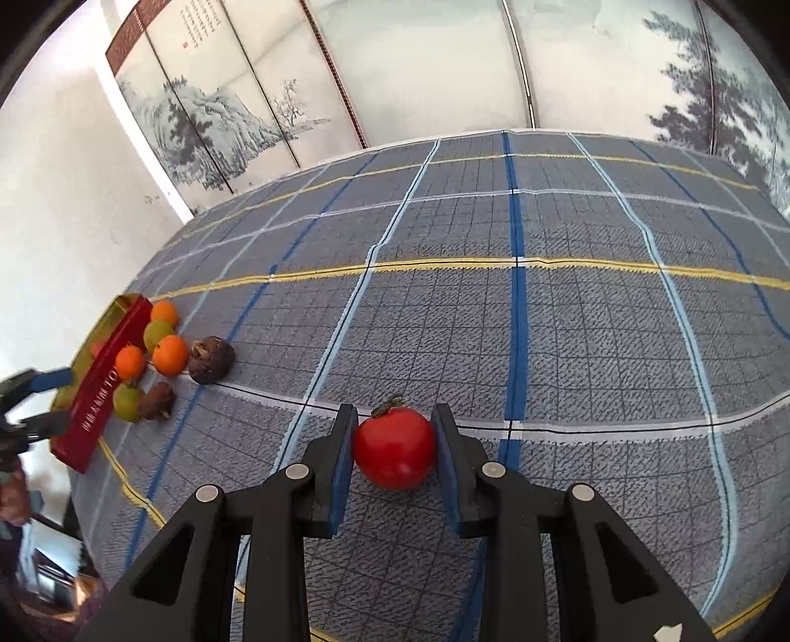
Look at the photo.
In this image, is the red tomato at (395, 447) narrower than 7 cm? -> Yes
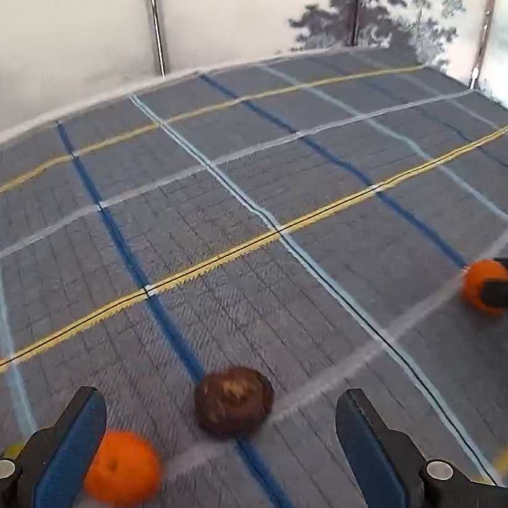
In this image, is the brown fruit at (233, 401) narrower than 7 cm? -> Yes
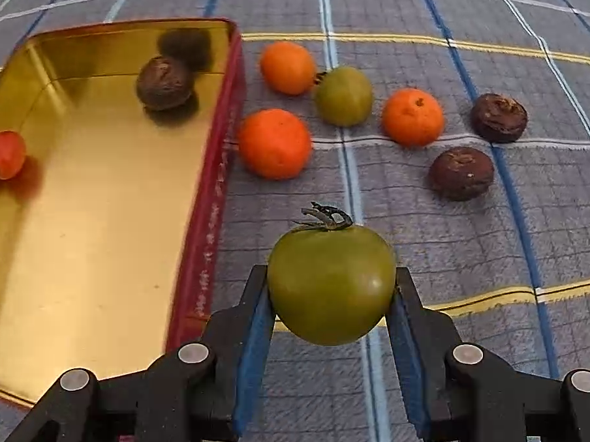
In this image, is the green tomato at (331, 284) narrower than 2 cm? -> No
